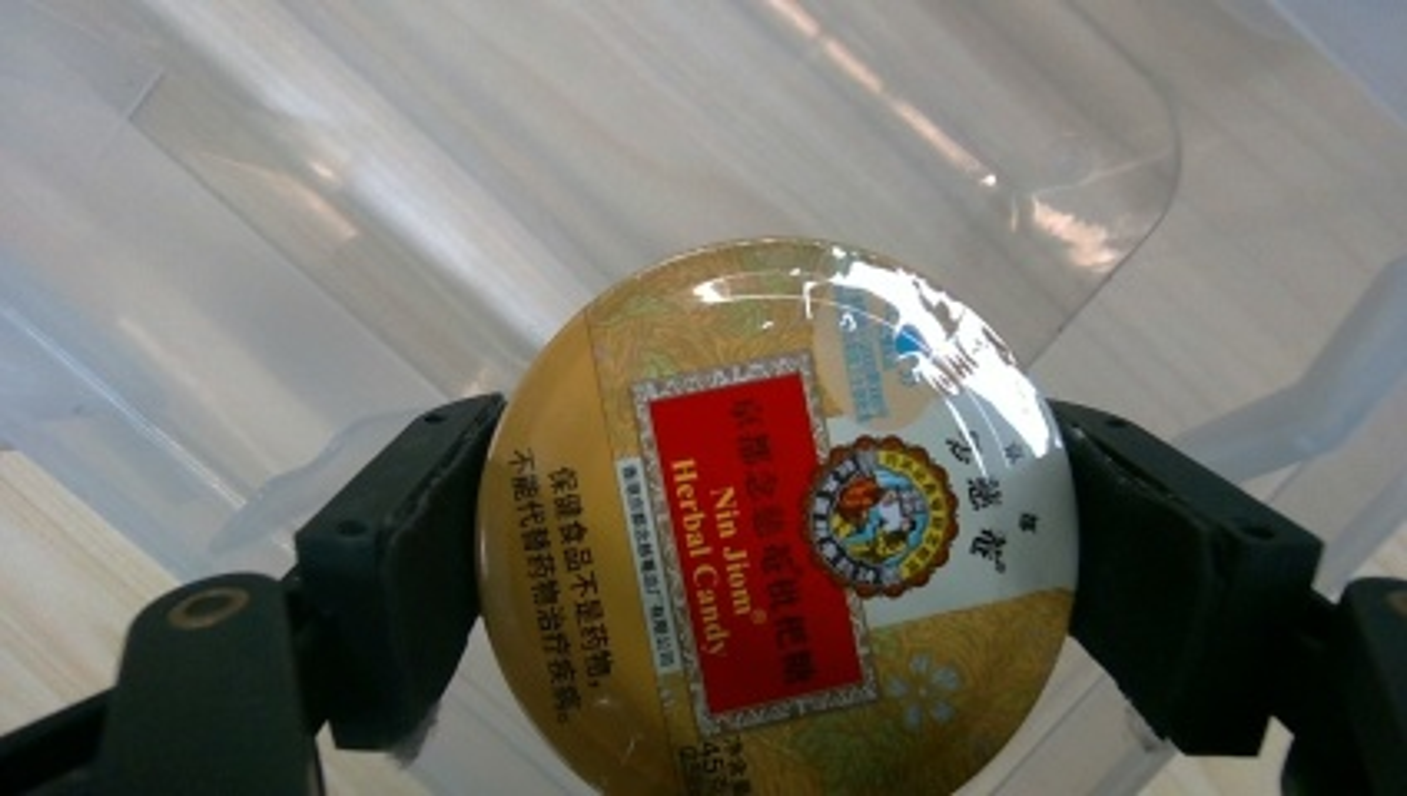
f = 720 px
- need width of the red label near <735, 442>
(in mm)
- ~13 mm.
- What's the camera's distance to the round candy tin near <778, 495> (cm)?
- ~7.1 cm.
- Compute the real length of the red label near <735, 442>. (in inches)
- ~1.2 in.
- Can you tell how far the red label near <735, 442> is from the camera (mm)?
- ~72 mm.
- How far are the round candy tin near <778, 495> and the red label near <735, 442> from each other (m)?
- ~0.007 m.
